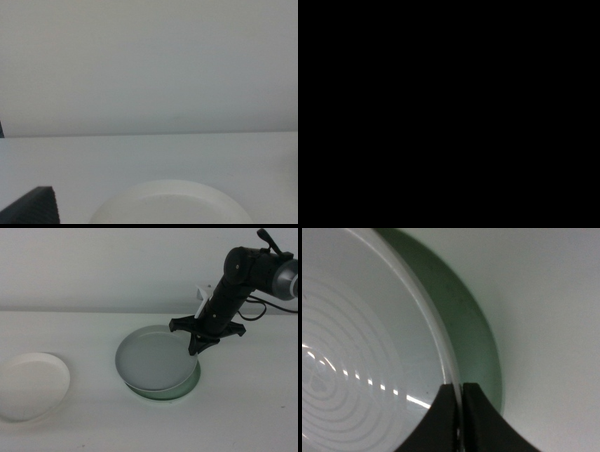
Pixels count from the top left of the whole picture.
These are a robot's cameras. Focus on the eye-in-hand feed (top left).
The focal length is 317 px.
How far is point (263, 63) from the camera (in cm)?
61.3
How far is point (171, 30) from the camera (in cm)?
57.1
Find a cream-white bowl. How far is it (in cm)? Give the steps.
Position in the image: (172, 217)
Opposite edges: (93, 215), (249, 215)
Span in pixels = 249 - 93 = 156 px
Real span ≈ 19.2 cm
Depth = focal length × real span / span in pixels = 317 × 19.2 / 156 = 39.0 cm
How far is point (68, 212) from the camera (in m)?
0.41
